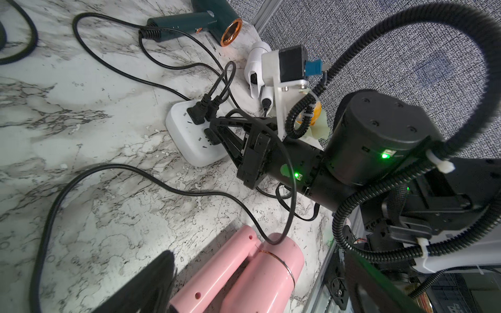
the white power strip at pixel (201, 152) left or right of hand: left
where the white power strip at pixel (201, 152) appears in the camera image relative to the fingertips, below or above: above
